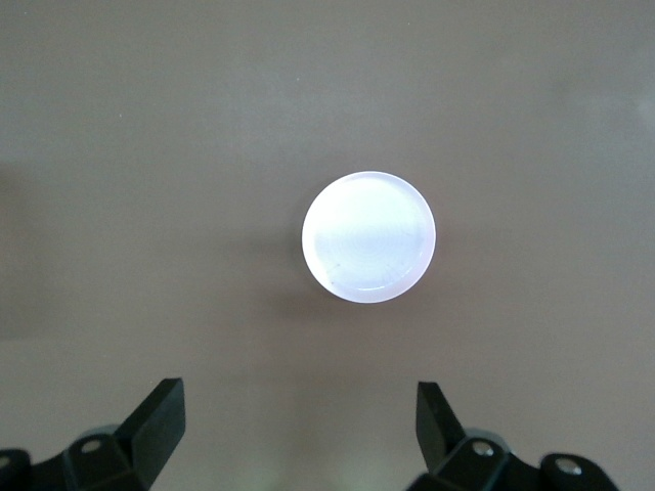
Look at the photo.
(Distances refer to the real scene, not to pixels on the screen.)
1. Length of the straight line joining point (x=494, y=157) and point (x=408, y=337)?
Around 28.6 cm, point to point.
2. how far away is point (x=419, y=29) from the camera in this shot
Looks like 51.5 cm.
3. Could you check which is nearer to the camera, point (x=392, y=33) or point (x=220, y=462)?
Pretty sure it's point (x=392, y=33).
4. Does point (x=632, y=452) appear deeper in the image than point (x=20, y=211)? Reply YES or NO.
YES
5. How far is point (x=494, y=157) from me, looking through this camera?
About 54.8 cm.
6. i need the depth for point (x=408, y=337)
About 59.4 cm.
7. Length of the straight line joining point (x=632, y=452) and point (x=392, y=33)?
About 74.6 cm.
